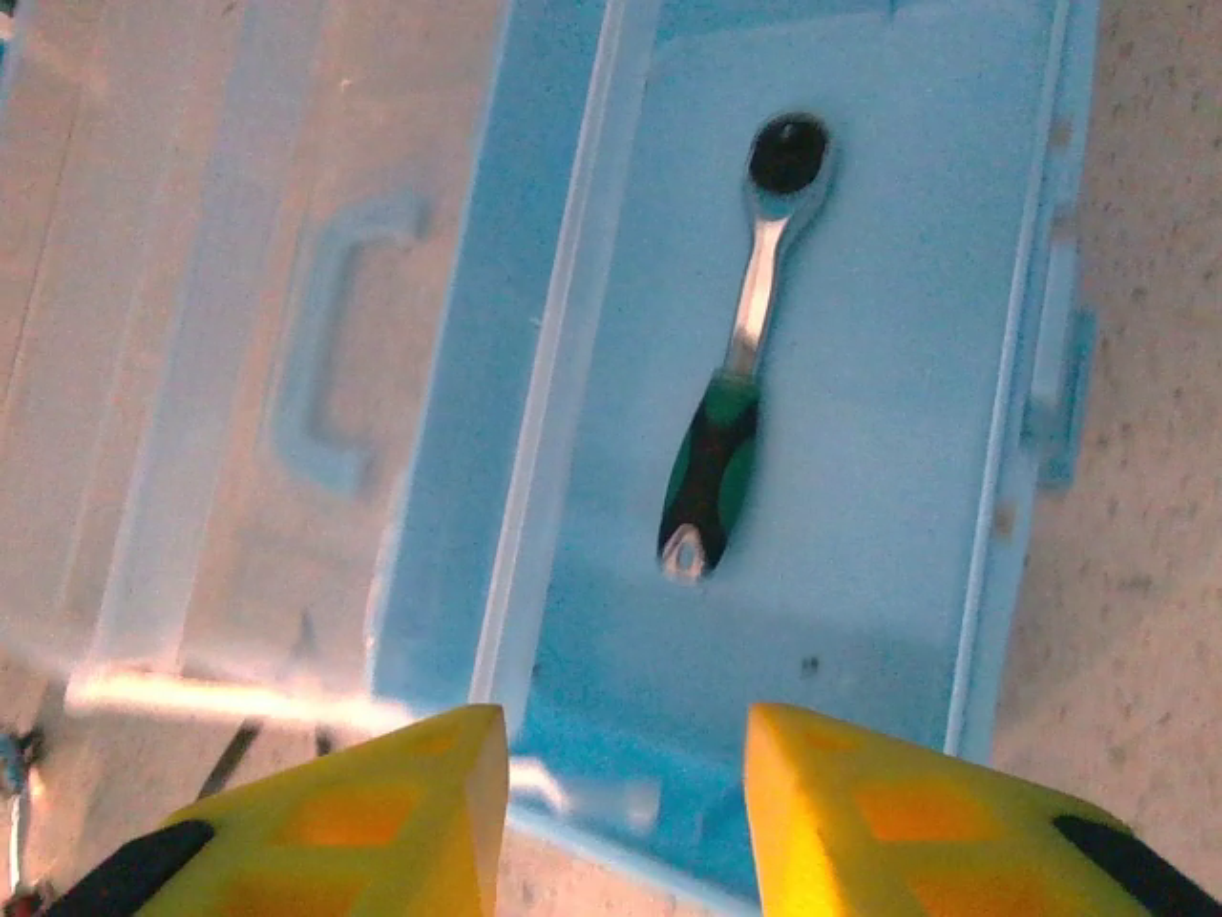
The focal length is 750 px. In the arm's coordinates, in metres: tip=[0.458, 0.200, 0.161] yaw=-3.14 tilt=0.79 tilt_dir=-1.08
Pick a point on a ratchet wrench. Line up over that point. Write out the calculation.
Ratchet wrench: at (736, 373)
Going straight down, the gripper lands at: (832, 676)
Error right in the image ≈ -0.023 m
Error up in the image ≈ 0.094 m
Image right, in the arm's axes = (cos(yaw), sin(yaw)) = (cos(-3.14), sin(-3.14)) = (-1.000, -0.002)
Image up, in the arm's axes = (-sin(yaw), cos(yaw)) = (0.002, -1.000)
Move = error right × image right + error up × image up = -0.023 × (-1.000, -0.002) + 0.094 × (0.002, -1.000) = (0.023, -0.094) m
Target = tip + move = (0.458, 0.200) + (0.023, -0.094) = (0.481, 0.106) m
Length of the move = √(0.023² + (-0.094)²) = 0.097 m
Lined up before moving (within 0.02 m)? 0.097 ≥ 0.02, so no
